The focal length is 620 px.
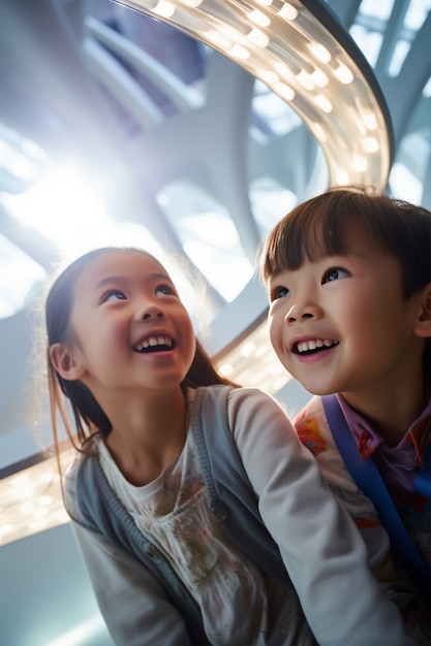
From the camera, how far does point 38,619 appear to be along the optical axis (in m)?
0.88

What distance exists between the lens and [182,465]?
708 millimetres

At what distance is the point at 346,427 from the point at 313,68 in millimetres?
422

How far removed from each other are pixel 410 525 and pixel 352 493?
0.08 meters

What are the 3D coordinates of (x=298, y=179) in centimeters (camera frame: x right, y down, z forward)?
(36, -63, 268)

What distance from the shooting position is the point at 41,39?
2.77 metres

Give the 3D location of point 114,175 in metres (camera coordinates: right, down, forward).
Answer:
(-0.47, -0.69, 2.88)

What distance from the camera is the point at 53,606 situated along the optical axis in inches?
35.9

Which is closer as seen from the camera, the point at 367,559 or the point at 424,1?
the point at 367,559

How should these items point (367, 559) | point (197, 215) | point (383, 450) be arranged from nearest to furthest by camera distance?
point (367, 559) → point (383, 450) → point (197, 215)

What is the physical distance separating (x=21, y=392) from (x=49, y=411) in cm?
28

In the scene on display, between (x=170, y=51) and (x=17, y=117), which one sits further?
(x=170, y=51)

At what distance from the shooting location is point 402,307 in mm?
627

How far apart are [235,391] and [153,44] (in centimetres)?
409

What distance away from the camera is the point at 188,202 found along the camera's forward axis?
299 cm

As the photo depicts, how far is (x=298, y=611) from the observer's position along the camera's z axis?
683 millimetres

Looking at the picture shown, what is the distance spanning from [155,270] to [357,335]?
0.90 ft

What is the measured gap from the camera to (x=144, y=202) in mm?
2908

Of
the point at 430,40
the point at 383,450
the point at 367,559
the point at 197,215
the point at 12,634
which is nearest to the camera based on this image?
the point at 367,559

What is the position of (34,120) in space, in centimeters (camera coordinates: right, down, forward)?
(-88, -98, 299)

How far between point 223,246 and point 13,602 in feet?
5.90

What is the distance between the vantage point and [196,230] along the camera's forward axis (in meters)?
2.74

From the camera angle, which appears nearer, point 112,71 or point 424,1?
point 424,1
